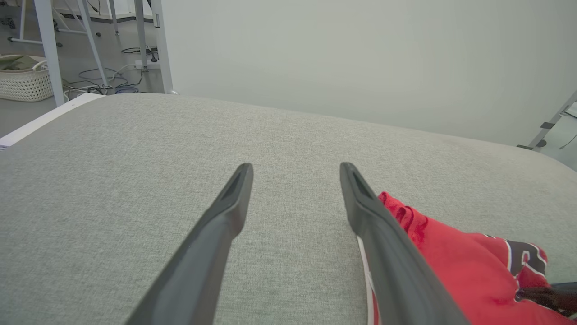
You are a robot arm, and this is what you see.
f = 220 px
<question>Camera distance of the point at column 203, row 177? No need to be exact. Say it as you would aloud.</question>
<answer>Twenty-five centimetres</answer>
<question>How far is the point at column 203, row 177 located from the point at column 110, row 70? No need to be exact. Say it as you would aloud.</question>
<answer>One hundred sixty-three centimetres</answer>
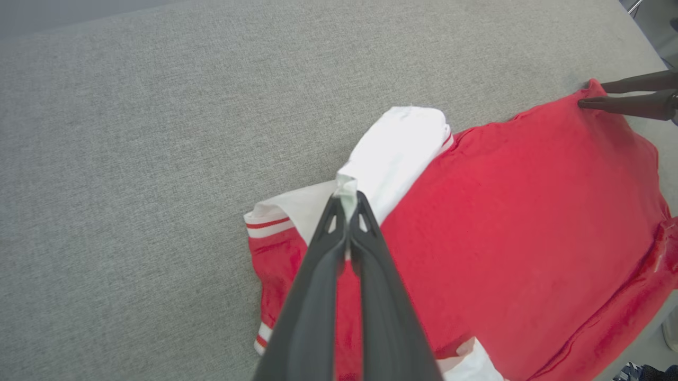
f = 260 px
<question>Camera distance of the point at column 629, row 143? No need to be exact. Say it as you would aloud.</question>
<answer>Twenty-eight centimetres</answer>
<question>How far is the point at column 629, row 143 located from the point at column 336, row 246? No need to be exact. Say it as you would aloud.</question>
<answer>Forty centimetres</answer>
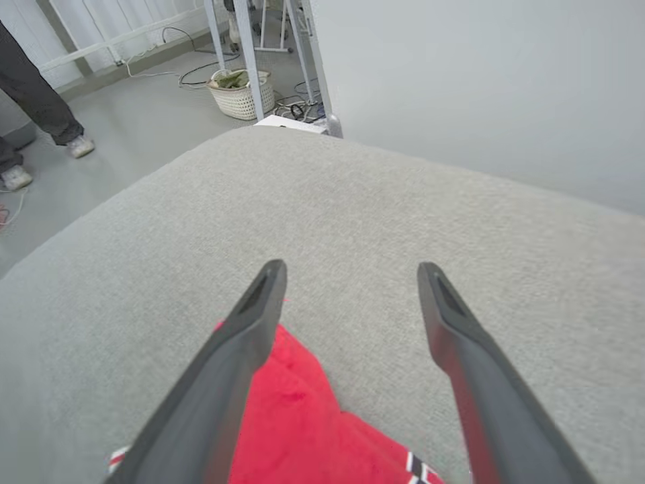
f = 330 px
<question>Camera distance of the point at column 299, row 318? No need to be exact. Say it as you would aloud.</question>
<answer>Twenty-eight centimetres</answer>
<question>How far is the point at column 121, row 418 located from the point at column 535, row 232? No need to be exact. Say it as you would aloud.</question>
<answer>Thirty-nine centimetres</answer>
